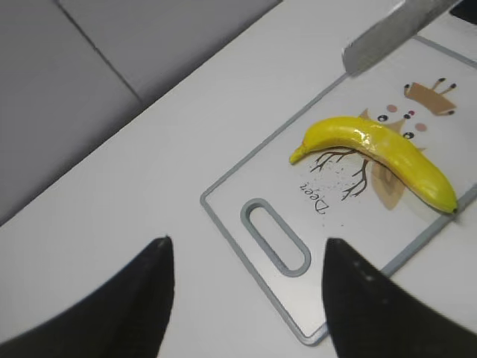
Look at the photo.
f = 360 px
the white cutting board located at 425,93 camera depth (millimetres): 453
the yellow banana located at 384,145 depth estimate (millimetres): 397
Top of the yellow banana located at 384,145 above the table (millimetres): 42
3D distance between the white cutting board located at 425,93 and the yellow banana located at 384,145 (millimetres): 114
